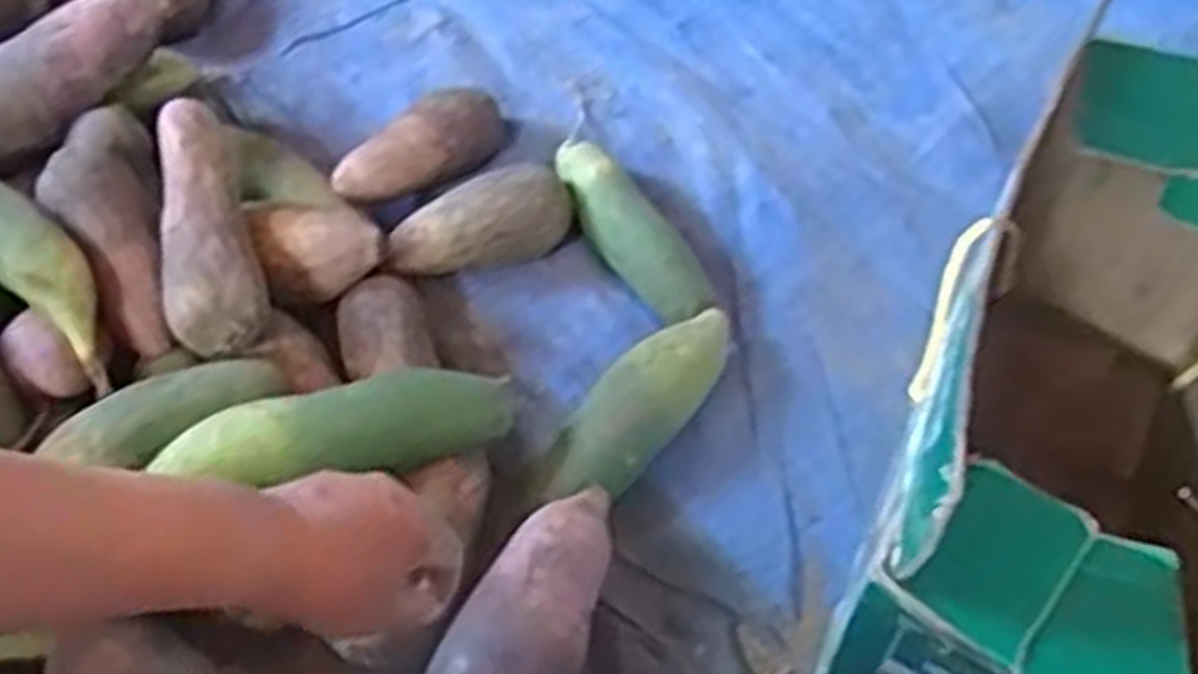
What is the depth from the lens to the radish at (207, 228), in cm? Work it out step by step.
Edges: (173, 100), (230, 355)
True span across the view ≈ 17.7 cm
Span in the image = √((230 - 173)² + (355 - 100)²) = 261 px
Focal length ≈ 1250 px
Depth = focal length × true span / span in the image = 1250 × 17.7 / 261 = 84.8 cm
